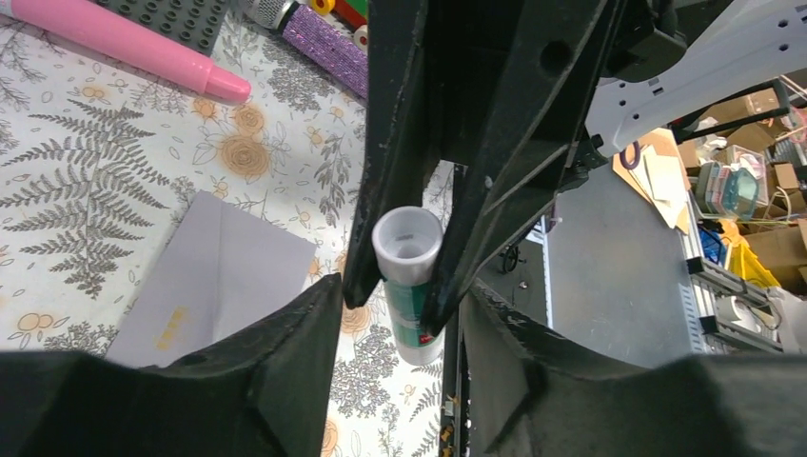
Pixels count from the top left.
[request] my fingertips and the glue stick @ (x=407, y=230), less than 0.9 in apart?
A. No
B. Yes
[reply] A
